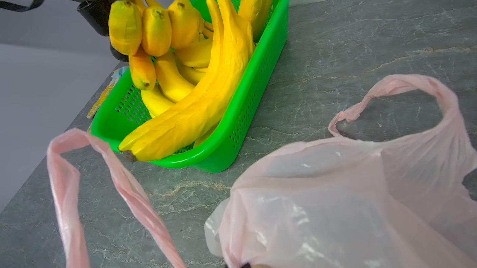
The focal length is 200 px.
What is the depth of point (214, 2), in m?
0.24
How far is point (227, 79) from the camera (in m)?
0.24
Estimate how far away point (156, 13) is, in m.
0.28
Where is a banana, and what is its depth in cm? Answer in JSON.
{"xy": [157, 31], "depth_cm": 28.5}
